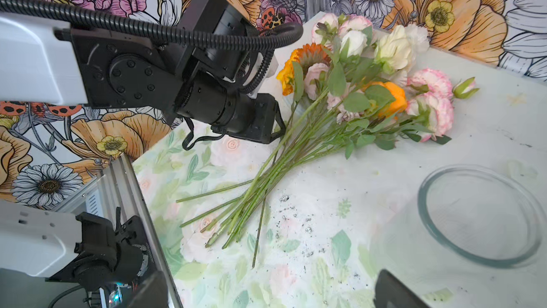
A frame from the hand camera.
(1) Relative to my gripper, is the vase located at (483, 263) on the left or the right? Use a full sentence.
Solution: For alignment with the vase located at (483, 263), the direction of travel is right.
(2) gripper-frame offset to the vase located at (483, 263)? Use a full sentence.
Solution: Shift 13.0 cm to the right, 2.0 cm down and 2.5 cm forward.
